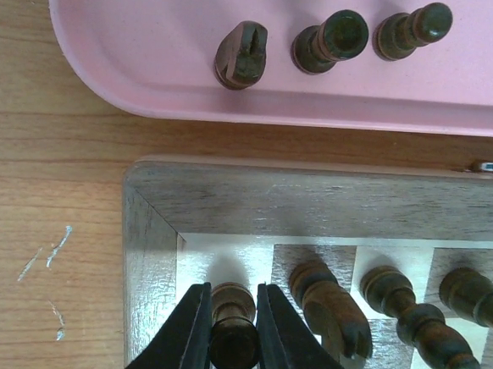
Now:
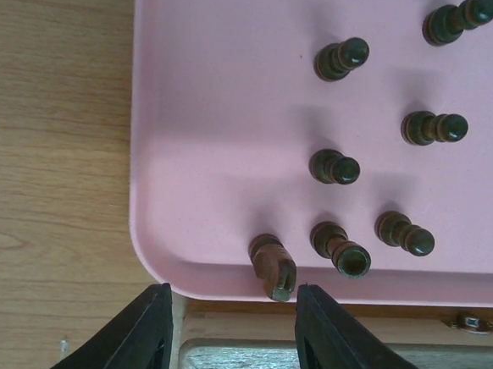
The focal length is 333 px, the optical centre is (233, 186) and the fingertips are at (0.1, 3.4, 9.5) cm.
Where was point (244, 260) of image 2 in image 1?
[209, 80]
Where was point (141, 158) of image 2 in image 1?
out of view
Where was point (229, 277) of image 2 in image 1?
[189, 98]
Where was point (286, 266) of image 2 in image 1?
[253, 25]
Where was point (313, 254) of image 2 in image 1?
[295, 73]
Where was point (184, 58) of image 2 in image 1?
out of view
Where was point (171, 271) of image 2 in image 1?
[110, 78]
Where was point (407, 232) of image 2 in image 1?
[416, 13]
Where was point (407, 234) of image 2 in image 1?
[416, 14]
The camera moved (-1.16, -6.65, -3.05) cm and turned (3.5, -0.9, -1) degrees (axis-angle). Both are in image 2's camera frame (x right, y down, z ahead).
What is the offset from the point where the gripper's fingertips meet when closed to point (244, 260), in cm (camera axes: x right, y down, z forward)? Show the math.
Same point in image 1: (209, 80)
Lens distortion: small
Corrected for the turn = (209, 80) rotated by (-3.5, 0.9, 1) degrees = (216, 102)
Shift in y = 102 − 260 = -158 px
Pixels from centre = 102 − 186 = -84 px
Depth = (focal length × move down − pixels from centre × move ahead) / shift = (333 × (-6.65) − (-84) × (-3.05)) / (-158) = (-2214.45 − 256.2) / (-158) = -2470.65 / (-158) = 15.6 cm
Right of the camera = (x − centre x) × depth / focal length = (244 − 233) × 15.6 / 333 = 0.5 cm
Down from the camera = (y − centre y) × depth / focal length = (260 − 186) × 15.6 / 333 = 3.5 cm
From the fingertips = (right, down, depth) − fingertips = (0.5, 3.5, 15.6) − (0.1, 3.4, 9.5) = (0.4, 0.1, 6.1) cm
Would closing now pinch that exact spot? no
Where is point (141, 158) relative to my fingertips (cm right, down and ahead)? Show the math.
Same point in image 1: out of view, so can't triangulate
Depth by eye ≈ 13.8 cm
Right of the camera = (x − centre x) × depth / focal length = (141 − 233) × 13.8 / 333 = -3.8 cm
Down from the camera = (y − centre y) × depth / focal length = (158 − 186) × 13.8 / 333 = -1.2 cm
From the fingertips = (right, down, depth) − fingertips = (-3.8, -1.2, 13.8) − (0.1, 3.4, 9.5) = (-3.9, -4.6, 4.3) cm
Would closing now pinch that exact spot? no
